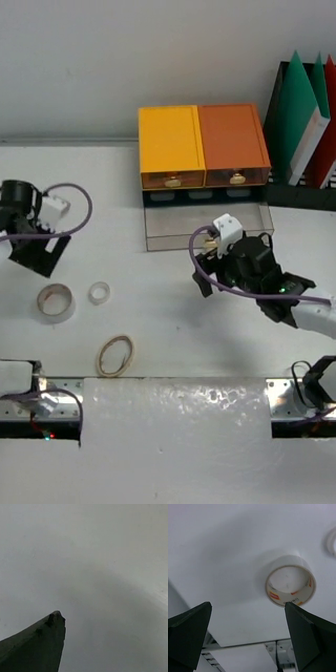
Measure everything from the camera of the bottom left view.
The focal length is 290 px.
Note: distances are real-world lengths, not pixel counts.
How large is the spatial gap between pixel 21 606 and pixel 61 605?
0.037 metres

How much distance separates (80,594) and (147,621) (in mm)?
64

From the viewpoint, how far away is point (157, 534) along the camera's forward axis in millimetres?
254

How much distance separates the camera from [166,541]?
9.88 inches

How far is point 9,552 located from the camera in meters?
0.289

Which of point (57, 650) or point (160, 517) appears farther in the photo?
point (160, 517)

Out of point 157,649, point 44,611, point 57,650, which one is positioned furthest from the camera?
point 44,611

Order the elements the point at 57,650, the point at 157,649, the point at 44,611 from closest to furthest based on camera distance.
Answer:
the point at 57,650
the point at 157,649
the point at 44,611

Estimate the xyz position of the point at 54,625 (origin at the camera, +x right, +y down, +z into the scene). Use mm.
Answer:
(-13, 17, 137)

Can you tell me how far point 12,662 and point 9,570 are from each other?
0.651ft

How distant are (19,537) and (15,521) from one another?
0.016m

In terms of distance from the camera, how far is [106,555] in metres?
0.264

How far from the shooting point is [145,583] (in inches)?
9.91

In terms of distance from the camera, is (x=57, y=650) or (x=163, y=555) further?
(x=163, y=555)

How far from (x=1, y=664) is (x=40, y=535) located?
0.206 meters

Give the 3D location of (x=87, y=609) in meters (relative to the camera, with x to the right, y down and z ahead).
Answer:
(0.004, 0.019, 0.262)

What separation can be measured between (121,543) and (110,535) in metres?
0.013

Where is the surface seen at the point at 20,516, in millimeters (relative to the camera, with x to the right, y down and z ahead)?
(-60, -69, 291)

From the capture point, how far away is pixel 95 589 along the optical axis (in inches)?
10.35

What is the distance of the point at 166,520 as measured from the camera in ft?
0.831

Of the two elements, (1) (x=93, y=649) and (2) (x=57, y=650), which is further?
(1) (x=93, y=649)

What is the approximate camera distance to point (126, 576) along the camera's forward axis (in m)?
0.257

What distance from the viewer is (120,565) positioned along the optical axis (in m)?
0.259
